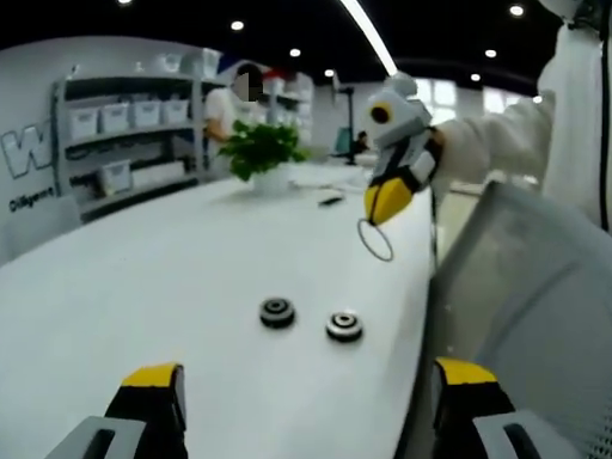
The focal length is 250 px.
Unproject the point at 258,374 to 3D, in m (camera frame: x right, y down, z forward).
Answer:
(-0.047, 0.142, 0.218)

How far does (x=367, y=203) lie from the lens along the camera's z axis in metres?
0.251

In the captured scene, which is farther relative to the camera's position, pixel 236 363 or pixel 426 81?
pixel 426 81

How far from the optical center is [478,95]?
370.5 centimetres

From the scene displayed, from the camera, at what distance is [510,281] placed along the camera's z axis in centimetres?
19.8

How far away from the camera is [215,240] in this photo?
1.833 feet

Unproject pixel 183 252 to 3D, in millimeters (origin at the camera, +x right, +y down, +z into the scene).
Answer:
(-261, 46, 497)

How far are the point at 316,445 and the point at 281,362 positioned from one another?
0.100 meters

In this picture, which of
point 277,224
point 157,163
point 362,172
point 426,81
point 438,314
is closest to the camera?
point 438,314

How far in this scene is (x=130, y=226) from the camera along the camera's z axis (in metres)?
0.708

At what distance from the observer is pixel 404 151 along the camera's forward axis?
0.278m

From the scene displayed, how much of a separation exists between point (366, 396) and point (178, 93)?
3245 millimetres

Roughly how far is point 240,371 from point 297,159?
845mm

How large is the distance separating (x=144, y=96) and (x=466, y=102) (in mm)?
5369

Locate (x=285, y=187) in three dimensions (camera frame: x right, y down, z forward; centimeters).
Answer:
(-8.5, -17.4, 103.1)

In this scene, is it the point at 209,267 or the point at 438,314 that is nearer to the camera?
the point at 438,314

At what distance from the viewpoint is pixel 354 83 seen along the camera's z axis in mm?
4803

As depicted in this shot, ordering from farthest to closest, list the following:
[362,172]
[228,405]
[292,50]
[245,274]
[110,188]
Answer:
[292,50] > [110,188] > [362,172] > [245,274] > [228,405]

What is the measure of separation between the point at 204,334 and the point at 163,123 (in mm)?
2401

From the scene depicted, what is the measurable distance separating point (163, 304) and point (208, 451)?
24.2 centimetres

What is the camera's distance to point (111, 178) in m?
1.782

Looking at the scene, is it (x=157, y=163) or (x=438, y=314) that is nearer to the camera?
(x=438, y=314)

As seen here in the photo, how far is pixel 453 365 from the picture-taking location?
0.087 meters
